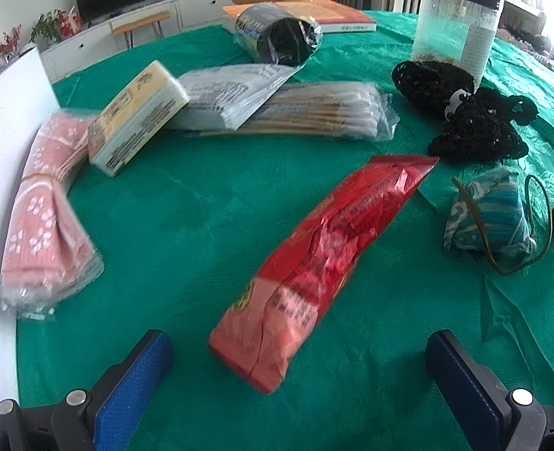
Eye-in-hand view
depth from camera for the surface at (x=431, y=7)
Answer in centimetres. 20.4 cm.
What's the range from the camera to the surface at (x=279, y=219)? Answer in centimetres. 14.9 cm.
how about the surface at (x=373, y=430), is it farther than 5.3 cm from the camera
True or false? True.
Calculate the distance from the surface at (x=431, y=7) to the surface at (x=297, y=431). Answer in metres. 0.338 m.
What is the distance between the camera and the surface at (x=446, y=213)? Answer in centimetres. 14.6 cm.
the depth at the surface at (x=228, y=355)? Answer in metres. 0.092 m.
